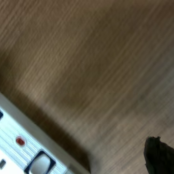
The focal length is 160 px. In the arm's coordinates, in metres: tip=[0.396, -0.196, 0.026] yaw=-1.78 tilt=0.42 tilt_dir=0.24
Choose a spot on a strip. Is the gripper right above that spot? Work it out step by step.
Strip: at (8, 128)
Where the gripper would land: (77, 127)
Error right in the picture ≈ -0.050 m
Error up in the picture ≈ 0.001 m
Picture right, in the arm's axes = (cos(yaw), sin(yaw)) = (cos(-1.78), sin(-1.78)) = (-0.208, -0.978)
Picture up, in the arm's axes = (-sin(yaw), cos(yaw)) = (0.978, -0.208)
Move = error right × picture right + error up × picture up = -0.050 × (-0.208, -0.978) + 0.001 × (0.978, -0.208) = (0.011, 0.049) m
New position = tip + move = (0.396, -0.196) + (0.011, 0.049) = (0.407, -0.147) m
Distance to move = √(0.011² + 0.049²) = 0.050 m
Lined up (within 0.02 m)? 0.050 ≥ 0.02, so no
